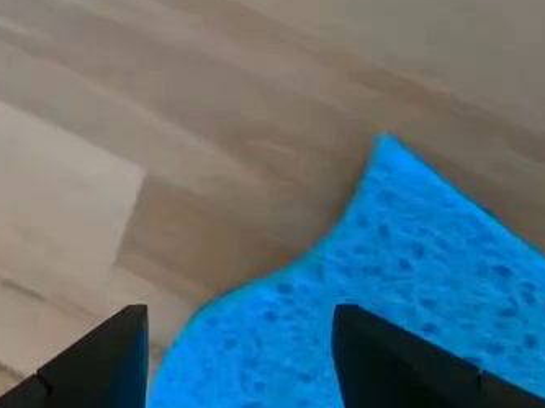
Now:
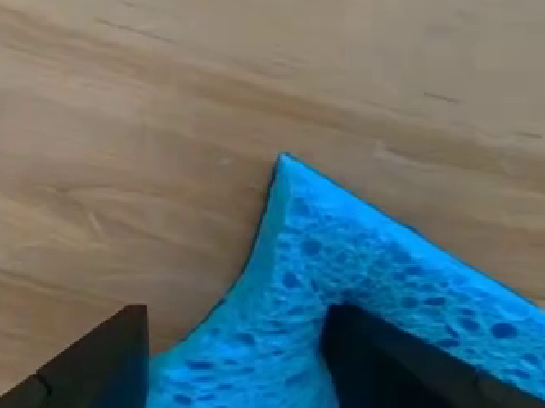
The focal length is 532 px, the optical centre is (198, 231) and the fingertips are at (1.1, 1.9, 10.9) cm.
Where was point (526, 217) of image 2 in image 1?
out of view
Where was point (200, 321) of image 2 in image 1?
[304, 251]
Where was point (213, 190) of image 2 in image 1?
[352, 155]
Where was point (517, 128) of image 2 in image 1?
out of view
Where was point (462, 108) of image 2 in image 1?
out of view
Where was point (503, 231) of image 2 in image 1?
out of view
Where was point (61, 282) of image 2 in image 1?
[224, 205]
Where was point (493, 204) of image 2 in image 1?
out of view
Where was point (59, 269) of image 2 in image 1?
[225, 195]
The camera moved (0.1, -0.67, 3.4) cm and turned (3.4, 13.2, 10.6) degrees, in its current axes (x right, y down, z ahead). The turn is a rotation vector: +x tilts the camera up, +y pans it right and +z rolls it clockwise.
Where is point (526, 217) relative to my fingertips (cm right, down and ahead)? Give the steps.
In image 1: out of view, so can't triangulate
Depth ≈ 10.1 cm
Right of the camera = (x - centre x) * depth / focal length = (526 - 198) * 10.1 / 532 = 6.2 cm
Down from the camera = (y - centre y) * depth / focal length = (217 - 231) * 10.1 / 532 = -0.3 cm
From the fingertips = (right, down, depth) - fingertips = (6.2, -0.3, 10.1) - (1.1, 1.9, 10.9) = (5.1, -2.2, -0.8) cm
Between the fingers? no
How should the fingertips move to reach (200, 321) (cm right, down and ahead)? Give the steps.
In image 1: (304, 251)
Lens distortion: small
Corrected for the turn = (304, 251) rotated by (-3.4, -13.2, -10.6) degrees = (186, 274)
Parallax in y = 274 - 321 = -47 px
Pixels from centre = 274 - 231 = 43 px
Depth = (focal length * move down - pixels from centre * move ahead) / parallax = (532 * (-0.67) - 43 * 3.4) / (-47) = (-356.44 - 146.2) / (-47) = -502.64 / (-47) = 10.7 cm
Right of the camera = (x - centre x) * depth / focal length = (200 - 198) * 10.7 / 532 = 0.0 cm
Down from the camera = (y - centre y) * depth / focal length = (321 - 231) * 10.7 / 532 = 1.8 cm
From the fingertips = (right, down, depth) - fingertips = (0.0, 1.8, 10.7) - (1.1, 1.9, 10.9) = (-1.1, -0.1, -0.2) cm
Between the fingers? yes
